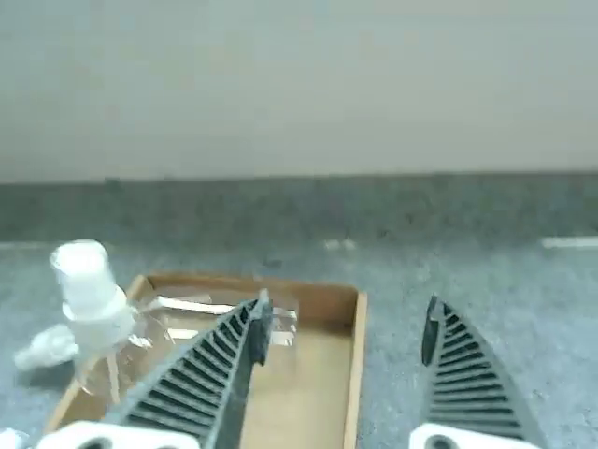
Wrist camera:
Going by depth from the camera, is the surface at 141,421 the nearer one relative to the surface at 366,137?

yes

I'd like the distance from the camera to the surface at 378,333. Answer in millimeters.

285

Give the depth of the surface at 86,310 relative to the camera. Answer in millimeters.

221

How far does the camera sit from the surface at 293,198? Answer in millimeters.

398

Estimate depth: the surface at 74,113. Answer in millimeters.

400

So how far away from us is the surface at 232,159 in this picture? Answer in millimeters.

420

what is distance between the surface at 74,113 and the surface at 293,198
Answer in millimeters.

223

